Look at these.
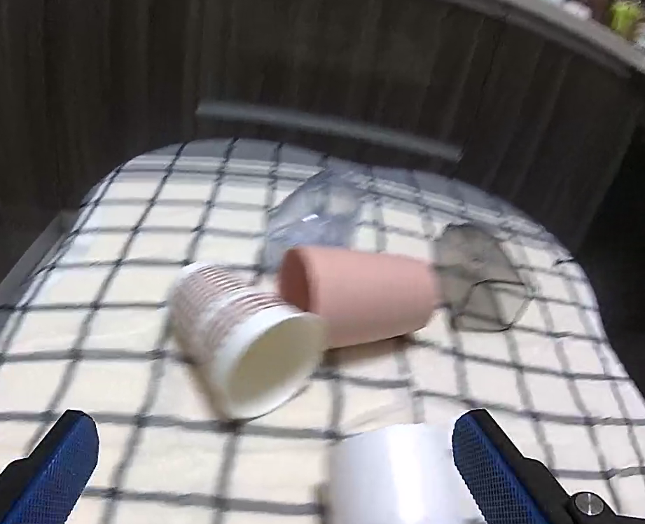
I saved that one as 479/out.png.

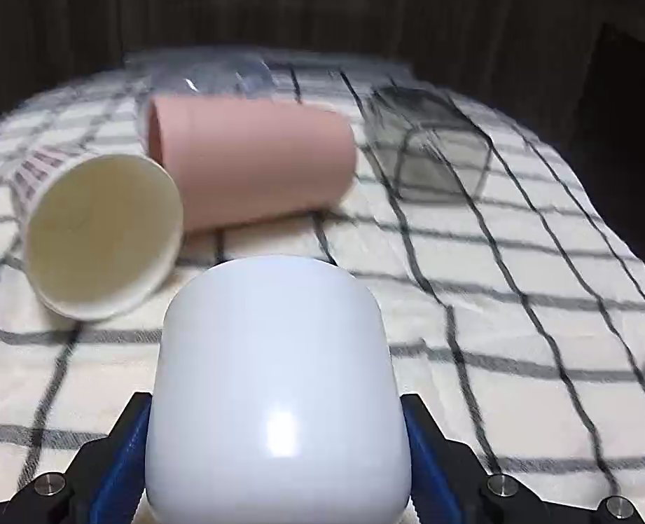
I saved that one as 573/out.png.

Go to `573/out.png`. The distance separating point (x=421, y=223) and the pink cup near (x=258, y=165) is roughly 112 millimeters.
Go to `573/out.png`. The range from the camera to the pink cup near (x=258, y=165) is 202 millimeters.
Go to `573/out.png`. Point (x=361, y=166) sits 311 millimeters from the camera.
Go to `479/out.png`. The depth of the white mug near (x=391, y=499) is 163 millimeters.
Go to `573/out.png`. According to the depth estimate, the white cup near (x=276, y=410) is 80 millimeters from the camera.
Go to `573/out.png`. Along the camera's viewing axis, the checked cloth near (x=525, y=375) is 178 millimeters out.
